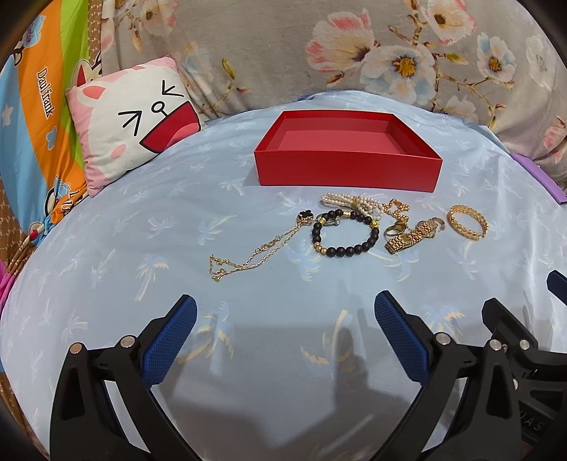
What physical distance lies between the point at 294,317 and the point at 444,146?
18.39 inches

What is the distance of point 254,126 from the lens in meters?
0.467

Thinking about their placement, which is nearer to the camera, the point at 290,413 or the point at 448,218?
the point at 290,413

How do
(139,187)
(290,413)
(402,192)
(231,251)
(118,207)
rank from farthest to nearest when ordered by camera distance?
1. (139,187)
2. (118,207)
3. (402,192)
4. (231,251)
5. (290,413)

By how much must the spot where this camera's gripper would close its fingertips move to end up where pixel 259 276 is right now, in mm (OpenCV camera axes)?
(-19, 3, 43)

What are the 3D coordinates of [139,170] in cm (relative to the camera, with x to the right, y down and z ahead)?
(-33.6, -14.0, 41.3)

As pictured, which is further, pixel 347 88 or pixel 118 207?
pixel 347 88

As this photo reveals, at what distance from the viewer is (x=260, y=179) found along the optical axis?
27.6 cm

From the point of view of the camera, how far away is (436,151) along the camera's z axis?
1.124 feet

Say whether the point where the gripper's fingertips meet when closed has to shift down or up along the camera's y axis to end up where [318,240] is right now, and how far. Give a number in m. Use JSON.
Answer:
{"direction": "up", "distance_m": 0.026}

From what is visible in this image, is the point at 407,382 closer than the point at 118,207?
Yes

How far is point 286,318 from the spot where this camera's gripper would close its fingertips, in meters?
0.029

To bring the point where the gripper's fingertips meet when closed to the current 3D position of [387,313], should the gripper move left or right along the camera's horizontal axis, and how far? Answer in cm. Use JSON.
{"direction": "right", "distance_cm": 5.1}

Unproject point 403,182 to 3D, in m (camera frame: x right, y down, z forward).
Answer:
(0.151, -0.061, 0.242)

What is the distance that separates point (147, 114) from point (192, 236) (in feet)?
1.326

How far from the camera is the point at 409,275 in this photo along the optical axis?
156 mm

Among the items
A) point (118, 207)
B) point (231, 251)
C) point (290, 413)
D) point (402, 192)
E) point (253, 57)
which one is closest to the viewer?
point (290, 413)

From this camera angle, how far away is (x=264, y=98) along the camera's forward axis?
1.767ft

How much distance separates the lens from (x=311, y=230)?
20.8cm

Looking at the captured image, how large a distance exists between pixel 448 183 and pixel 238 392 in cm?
35.9

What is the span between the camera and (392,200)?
231mm

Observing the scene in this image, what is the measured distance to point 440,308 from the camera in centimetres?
12.8

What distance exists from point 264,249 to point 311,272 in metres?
0.048

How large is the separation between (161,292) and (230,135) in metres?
0.388

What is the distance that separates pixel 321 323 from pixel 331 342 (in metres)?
0.015

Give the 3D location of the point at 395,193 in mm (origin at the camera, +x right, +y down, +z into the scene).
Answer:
(140, -46, 246)

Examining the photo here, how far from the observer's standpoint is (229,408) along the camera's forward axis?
96 mm
